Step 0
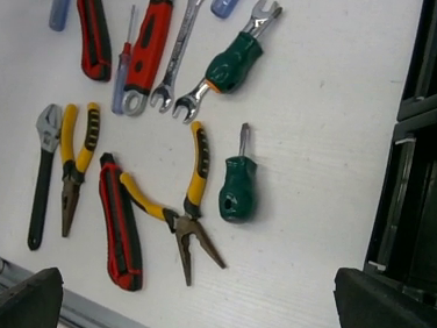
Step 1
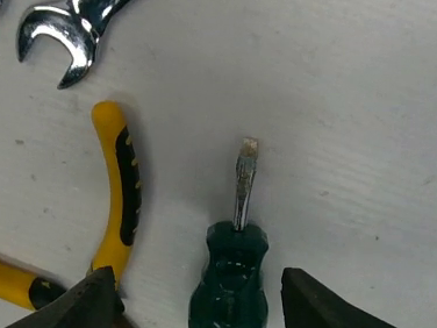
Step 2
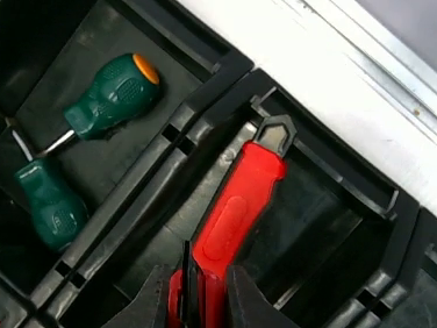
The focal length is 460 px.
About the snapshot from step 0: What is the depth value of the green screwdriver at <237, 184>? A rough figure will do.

The camera is separated from the green screwdriver at <237, 184> by 406 millimeters.

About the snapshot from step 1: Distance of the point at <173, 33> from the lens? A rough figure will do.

Seen from the camera, the point at <173, 33> lies at a depth of 167 millimeters.

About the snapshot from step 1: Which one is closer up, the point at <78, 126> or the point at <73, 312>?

Between the point at <78, 126> and the point at <73, 312>, the one more in the foreground is the point at <73, 312>.

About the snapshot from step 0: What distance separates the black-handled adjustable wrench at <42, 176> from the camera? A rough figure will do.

The range from the camera to the black-handled adjustable wrench at <42, 176> is 582 millimeters.

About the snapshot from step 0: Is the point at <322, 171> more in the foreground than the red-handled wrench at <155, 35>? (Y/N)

Y

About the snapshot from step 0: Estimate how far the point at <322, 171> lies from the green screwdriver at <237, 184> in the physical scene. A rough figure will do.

In the real scene, the green screwdriver at <237, 184> and the point at <322, 171> are separated by 74 millimeters, point to point.

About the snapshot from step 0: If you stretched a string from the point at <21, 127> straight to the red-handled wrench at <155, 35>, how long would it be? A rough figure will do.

The distance from the point at <21, 127> to the red-handled wrench at <155, 35> is 257 millimeters.

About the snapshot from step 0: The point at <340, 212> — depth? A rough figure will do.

Along the camera's viewing axis, the point at <340, 212> is 379 millimeters out.

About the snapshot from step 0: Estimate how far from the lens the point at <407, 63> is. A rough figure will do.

In camera coordinates, the point at <407, 63> has a depth of 378 millimeters.

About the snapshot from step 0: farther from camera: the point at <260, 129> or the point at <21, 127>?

Comparing the point at <260, 129> with the point at <21, 127>, the object at greater depth is the point at <21, 127>.

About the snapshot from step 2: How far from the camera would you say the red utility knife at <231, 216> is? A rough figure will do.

The z-distance from the camera to the red utility knife at <231, 216> is 227 millimeters.

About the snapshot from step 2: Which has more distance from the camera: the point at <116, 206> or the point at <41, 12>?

Seen from the camera, of the point at <41, 12> and the point at <116, 206> the further one is the point at <41, 12>.

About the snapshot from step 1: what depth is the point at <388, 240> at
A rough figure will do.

The point at <388, 240> lies at roughly 195 millimeters from the camera.

